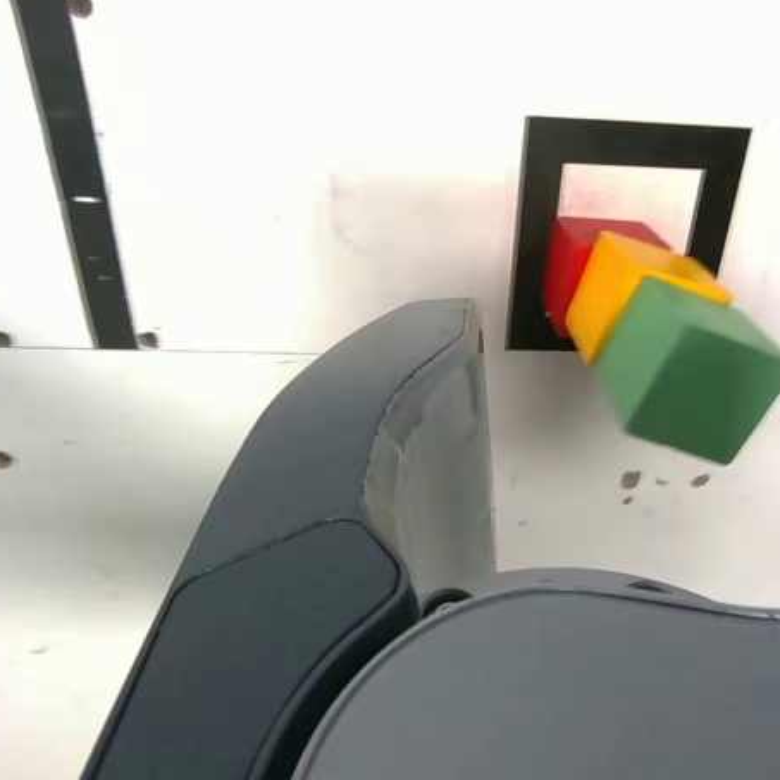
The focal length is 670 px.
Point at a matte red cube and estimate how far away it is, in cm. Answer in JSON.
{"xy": [574, 236], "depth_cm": 27.0}
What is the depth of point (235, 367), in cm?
31.4
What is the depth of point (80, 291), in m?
0.292
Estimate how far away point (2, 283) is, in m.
0.287
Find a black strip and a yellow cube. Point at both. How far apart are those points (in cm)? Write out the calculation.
Black strip: at (38, 4), depth ≈ 24.1 cm
Yellow cube: at (620, 262), depth ≈ 22.4 cm
Gap across the image ≈ 22.8 cm
Depth gap = 24.1 - 22.4 = 1.7 cm
Straight-line distance = √(gap across the image² + depth gap²) = √(22.8² + 1.7²) = 22.9 cm
